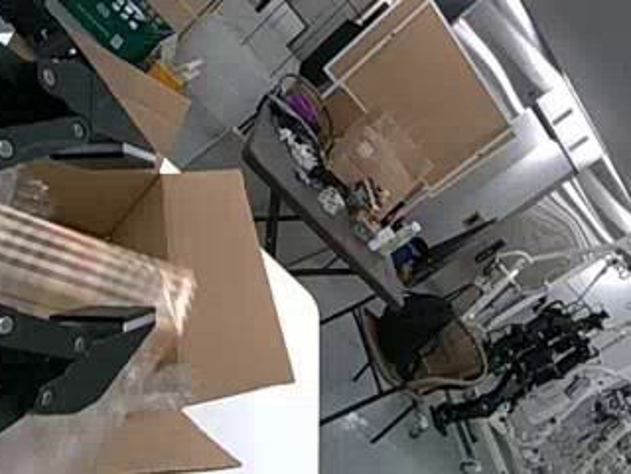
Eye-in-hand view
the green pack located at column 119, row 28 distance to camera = 2587 mm.
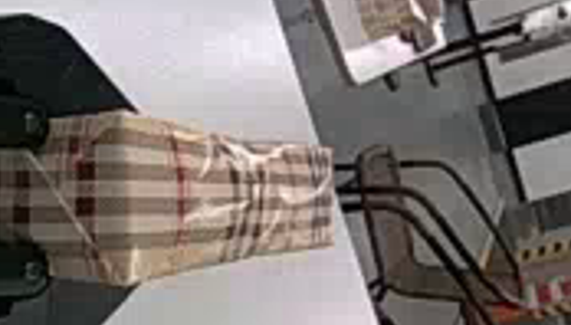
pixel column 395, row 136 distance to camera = 4936 mm.
